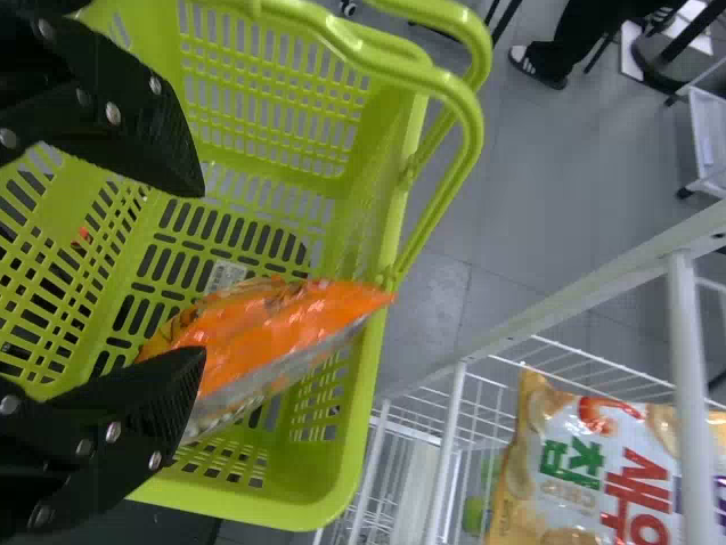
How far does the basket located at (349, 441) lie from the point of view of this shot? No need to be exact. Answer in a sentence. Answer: From the lens, the basket located at (349, 441) is about 25 centimeters away.
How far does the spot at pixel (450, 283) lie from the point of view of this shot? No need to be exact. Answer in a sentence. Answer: From the lens, the spot at pixel (450, 283) is about 127 centimeters away.
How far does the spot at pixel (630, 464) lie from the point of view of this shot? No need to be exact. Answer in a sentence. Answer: From the lens, the spot at pixel (630, 464) is about 38 centimeters away.
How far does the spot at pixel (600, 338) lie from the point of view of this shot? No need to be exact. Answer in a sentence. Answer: From the lens, the spot at pixel (600, 338) is about 136 centimeters away.
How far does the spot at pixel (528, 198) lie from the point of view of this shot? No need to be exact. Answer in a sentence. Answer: From the lens, the spot at pixel (528, 198) is about 147 centimeters away.
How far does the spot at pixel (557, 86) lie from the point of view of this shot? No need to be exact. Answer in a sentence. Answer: From the lens, the spot at pixel (557, 86) is about 174 centimeters away.
